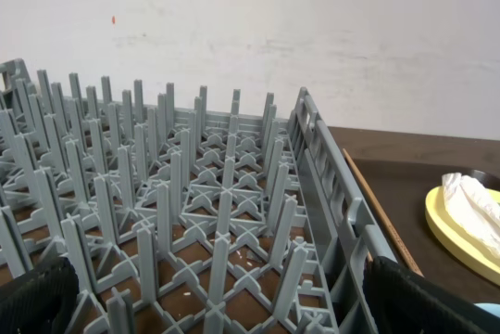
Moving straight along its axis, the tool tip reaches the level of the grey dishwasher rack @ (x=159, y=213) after 0.15 m.
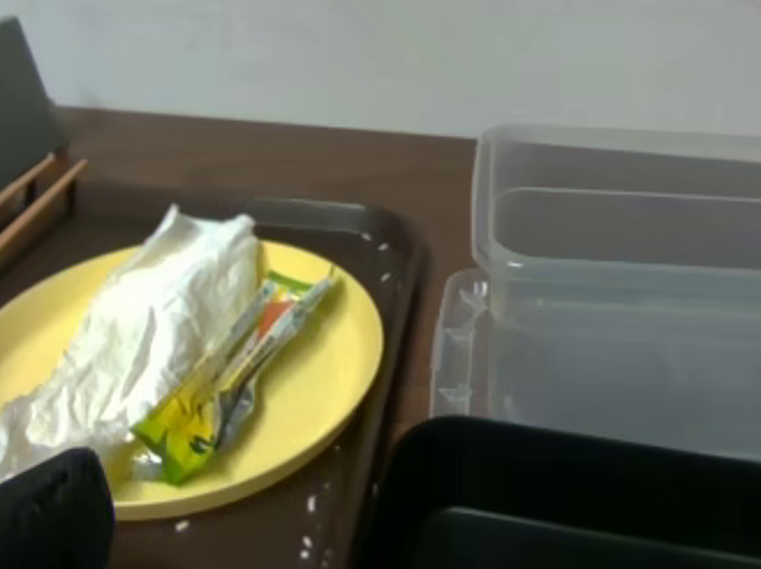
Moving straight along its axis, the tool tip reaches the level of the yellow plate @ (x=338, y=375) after 0.22 m.
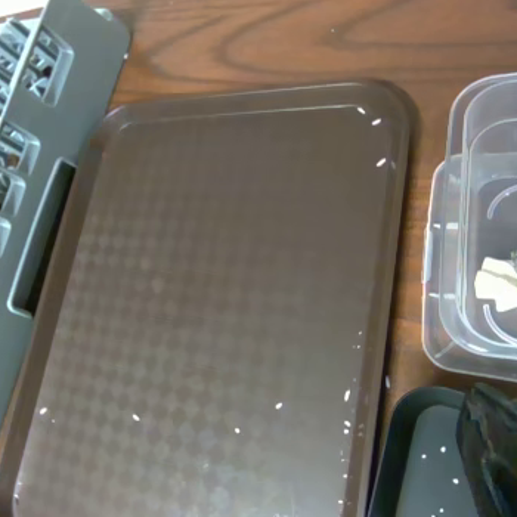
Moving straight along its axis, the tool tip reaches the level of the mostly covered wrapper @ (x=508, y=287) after 0.16 m.
